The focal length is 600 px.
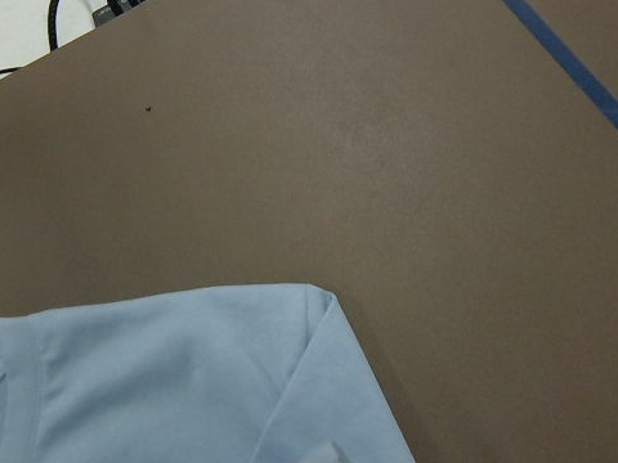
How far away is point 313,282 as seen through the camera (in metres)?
0.298

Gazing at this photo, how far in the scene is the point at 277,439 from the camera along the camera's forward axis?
0.269 m

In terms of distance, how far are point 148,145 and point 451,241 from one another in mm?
178

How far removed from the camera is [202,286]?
0.306m

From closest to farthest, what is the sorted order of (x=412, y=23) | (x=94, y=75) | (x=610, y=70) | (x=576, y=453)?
(x=576, y=453)
(x=610, y=70)
(x=412, y=23)
(x=94, y=75)

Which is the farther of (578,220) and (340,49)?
(340,49)

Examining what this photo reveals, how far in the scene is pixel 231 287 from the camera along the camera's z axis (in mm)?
300

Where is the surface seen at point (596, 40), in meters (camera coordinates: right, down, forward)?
(0.155, -0.103, 0.320)

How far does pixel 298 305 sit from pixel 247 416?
5.5 cm

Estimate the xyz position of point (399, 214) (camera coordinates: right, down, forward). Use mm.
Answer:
(46, -9, 304)

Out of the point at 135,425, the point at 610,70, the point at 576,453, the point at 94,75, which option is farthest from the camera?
the point at 94,75

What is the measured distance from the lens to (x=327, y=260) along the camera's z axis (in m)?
0.301

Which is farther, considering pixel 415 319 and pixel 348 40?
pixel 348 40

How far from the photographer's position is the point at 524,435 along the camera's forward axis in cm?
26.1

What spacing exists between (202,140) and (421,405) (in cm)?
18.3

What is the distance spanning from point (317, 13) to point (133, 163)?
5.61 inches

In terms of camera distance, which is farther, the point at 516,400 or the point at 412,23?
the point at 412,23

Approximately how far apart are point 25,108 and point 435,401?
29.4 cm

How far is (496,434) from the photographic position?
10.33 inches

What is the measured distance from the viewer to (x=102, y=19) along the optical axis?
1.618ft

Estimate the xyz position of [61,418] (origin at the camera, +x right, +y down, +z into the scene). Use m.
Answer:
(-0.121, 0.092, 0.293)

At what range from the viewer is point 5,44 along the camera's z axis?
0.528m

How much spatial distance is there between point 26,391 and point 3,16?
398 mm
